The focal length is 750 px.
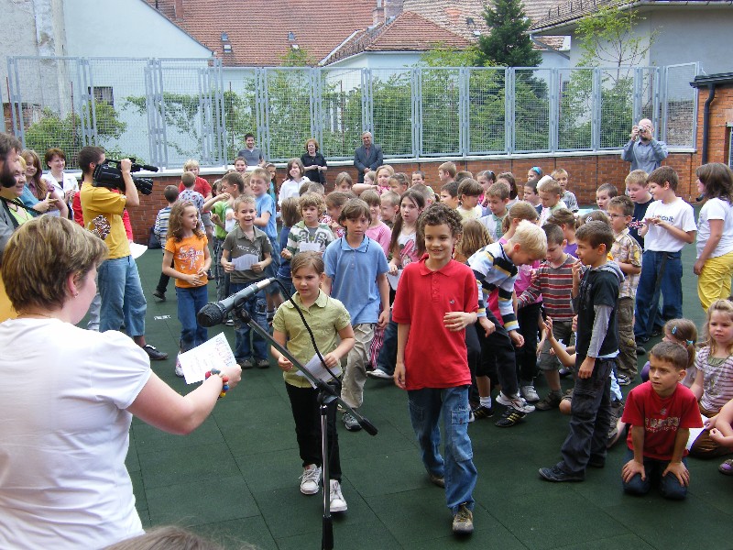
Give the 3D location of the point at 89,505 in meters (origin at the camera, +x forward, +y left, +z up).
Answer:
(2.06, 0.77, -0.64)

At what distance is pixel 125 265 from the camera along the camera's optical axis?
6762 millimetres

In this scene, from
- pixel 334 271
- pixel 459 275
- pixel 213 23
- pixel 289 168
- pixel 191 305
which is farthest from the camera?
pixel 213 23

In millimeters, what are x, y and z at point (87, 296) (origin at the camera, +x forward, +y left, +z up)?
(2285, 856, -66)

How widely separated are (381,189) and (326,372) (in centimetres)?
655

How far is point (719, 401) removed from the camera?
5125mm

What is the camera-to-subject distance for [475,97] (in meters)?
19.0

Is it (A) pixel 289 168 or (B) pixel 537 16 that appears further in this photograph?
(B) pixel 537 16

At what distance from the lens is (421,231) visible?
448 centimetres

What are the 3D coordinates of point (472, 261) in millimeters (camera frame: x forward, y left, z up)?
(5383, -765, 96)

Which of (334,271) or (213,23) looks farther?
(213,23)

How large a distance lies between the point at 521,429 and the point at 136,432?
2.95m

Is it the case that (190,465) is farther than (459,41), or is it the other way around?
(459,41)

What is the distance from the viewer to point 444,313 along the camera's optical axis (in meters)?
4.27

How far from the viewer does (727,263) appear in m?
7.12

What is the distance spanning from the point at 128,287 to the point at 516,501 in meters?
4.20

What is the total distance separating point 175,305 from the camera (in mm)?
10031

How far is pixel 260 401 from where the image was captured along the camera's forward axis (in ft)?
21.1

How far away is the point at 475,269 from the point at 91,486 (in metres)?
3.63

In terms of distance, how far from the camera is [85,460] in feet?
6.80

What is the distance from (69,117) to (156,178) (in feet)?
6.97

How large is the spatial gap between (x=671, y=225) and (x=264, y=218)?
4309mm

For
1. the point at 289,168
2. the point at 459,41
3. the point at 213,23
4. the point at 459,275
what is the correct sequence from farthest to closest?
1. the point at 213,23
2. the point at 459,41
3. the point at 289,168
4. the point at 459,275
